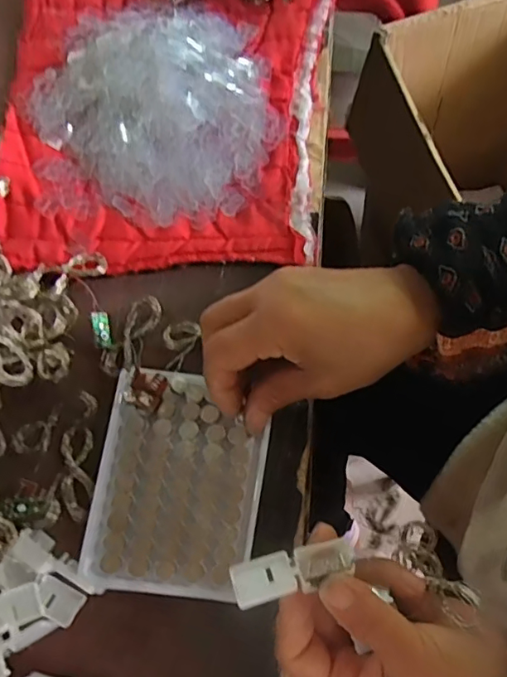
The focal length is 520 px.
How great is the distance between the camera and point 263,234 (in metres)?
0.38

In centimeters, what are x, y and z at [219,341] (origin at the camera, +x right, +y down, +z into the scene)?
(-1.5, 0.5, 27.8)

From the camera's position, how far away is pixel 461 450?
0.42m

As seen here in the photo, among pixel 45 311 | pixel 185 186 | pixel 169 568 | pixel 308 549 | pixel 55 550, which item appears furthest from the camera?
pixel 185 186

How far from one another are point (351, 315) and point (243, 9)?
0.31 metres

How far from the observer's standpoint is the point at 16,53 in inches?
18.37

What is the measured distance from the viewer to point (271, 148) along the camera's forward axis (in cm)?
41.0

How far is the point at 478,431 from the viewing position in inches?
16.31

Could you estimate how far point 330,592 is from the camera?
209mm

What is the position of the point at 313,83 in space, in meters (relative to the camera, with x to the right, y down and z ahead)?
(0.051, -0.183, 0.437)

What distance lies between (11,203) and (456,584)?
37.7cm

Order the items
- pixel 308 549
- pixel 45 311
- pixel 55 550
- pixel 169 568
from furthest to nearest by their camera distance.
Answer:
pixel 45 311, pixel 55 550, pixel 169 568, pixel 308 549

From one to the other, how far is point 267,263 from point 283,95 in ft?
0.45

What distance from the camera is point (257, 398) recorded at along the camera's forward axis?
30.0 cm

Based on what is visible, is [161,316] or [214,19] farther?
[214,19]

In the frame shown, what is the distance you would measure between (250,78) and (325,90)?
5.5 cm

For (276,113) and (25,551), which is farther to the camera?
(276,113)

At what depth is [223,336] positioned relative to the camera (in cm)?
27.7

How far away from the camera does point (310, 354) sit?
0.27m

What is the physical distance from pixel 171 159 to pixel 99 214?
62 millimetres

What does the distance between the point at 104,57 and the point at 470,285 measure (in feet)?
1.04

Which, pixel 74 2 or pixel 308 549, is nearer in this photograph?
pixel 308 549

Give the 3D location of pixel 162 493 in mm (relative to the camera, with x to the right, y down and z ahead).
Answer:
(-52, 94, 305)
